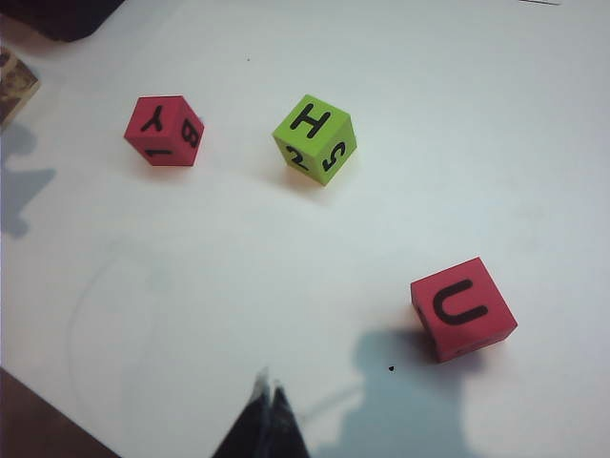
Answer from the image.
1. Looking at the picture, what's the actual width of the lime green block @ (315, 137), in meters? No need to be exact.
Looks like 0.07 meters.
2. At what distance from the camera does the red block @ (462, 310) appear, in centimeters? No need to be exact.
I'd say 28 centimeters.
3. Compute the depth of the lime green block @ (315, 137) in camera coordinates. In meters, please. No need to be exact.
Its depth is about 0.37 meters.
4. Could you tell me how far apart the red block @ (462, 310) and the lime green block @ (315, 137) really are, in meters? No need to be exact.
approx 0.18 meters
